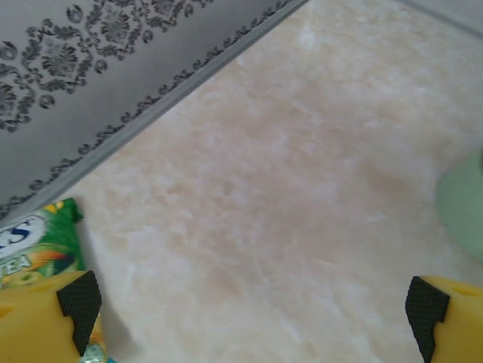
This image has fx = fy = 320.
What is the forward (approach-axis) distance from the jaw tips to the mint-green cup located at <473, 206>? approx. 14 centimetres
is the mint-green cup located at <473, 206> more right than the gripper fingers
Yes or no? yes
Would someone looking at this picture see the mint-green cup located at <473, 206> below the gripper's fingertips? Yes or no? no
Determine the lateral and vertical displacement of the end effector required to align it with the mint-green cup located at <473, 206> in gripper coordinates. right by 17 centimetres / down by 6 centimetres
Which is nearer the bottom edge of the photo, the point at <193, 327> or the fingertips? the point at <193, 327>
